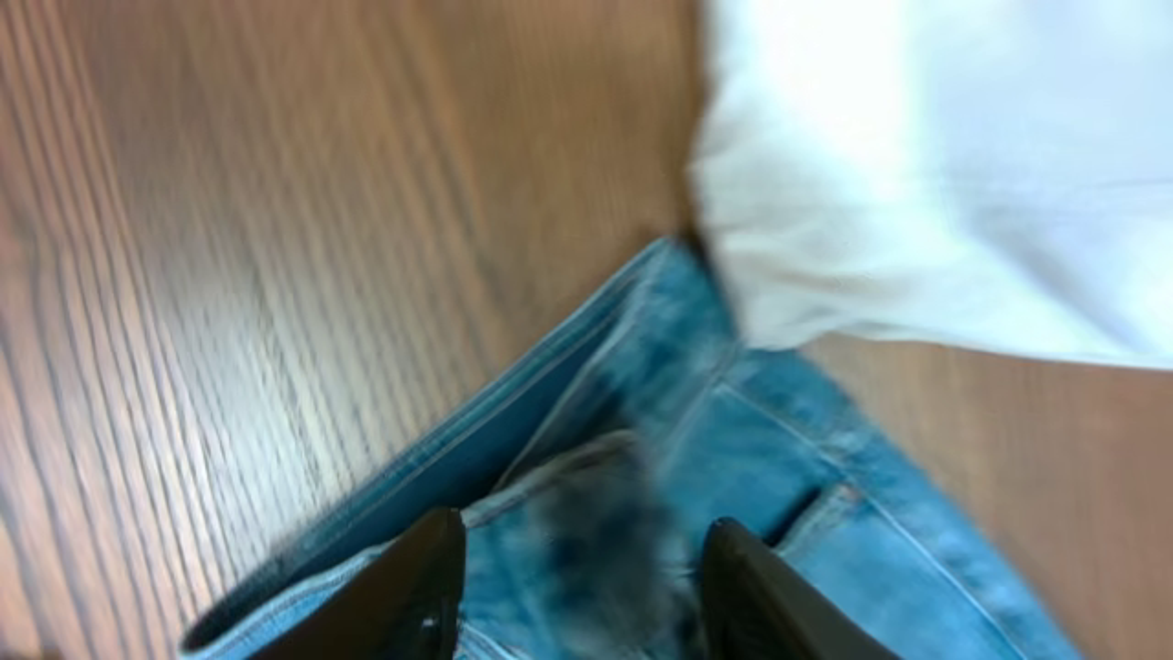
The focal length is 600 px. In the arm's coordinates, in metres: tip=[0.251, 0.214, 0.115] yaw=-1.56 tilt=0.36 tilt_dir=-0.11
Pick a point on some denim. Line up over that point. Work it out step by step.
Denim: pixel (649, 429)
Spot straight below the gripper: (570, 388)
Offset right in the picture: about 0.030 m
Offset up in the picture: about -0.015 m
Picture right, in the arm's axes = (cos(yaw), sin(yaw)) = (cos(-1.56), sin(-1.56)) = (0.011, -1.000)
Picture up, in the arm's axes = (-sin(yaw), cos(yaw)) = (1.000, 0.011)
Move = offset right * picture right + offset up * picture up = 0.030 * (0.011, -1.000) + (-0.015) * (1.000, 0.011) = (-0.015, -0.030) m
Target = tip + move = (0.251, 0.214) + (-0.015, -0.030) = (0.236, 0.184) m
Distance to move = sqrt((-0.015)^2 + (-0.030)^2) = 0.034 m
Lined up before moving (within 0.02 m)? 0.034 >= 0.02, so no
